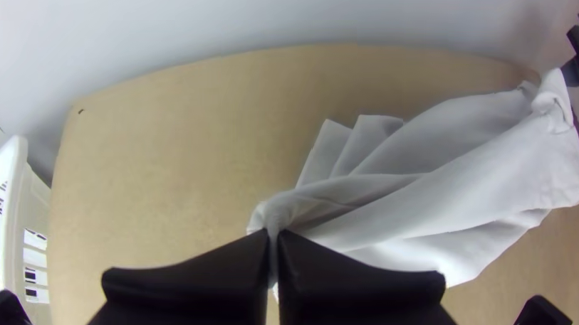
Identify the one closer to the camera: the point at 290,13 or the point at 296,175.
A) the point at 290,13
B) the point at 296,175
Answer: B
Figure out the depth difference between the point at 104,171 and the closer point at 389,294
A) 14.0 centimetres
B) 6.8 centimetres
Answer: A
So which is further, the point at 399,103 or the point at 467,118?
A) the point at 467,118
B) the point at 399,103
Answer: B
